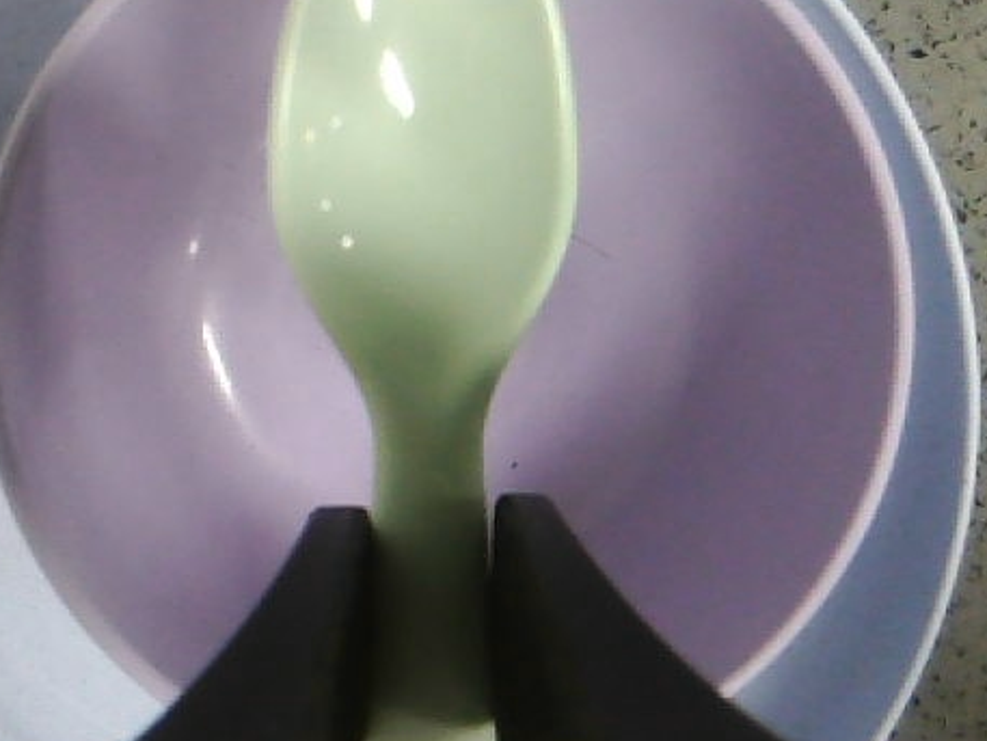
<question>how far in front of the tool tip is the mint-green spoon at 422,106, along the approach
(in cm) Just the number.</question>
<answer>2.3</answer>
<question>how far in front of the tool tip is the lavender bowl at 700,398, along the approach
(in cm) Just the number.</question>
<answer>7.3</answer>
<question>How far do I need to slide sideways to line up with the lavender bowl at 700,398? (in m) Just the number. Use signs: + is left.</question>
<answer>-0.051</answer>
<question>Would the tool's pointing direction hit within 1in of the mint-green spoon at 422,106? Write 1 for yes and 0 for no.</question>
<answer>0</answer>
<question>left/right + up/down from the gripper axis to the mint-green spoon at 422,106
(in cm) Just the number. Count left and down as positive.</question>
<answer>0.1, -4.8</answer>
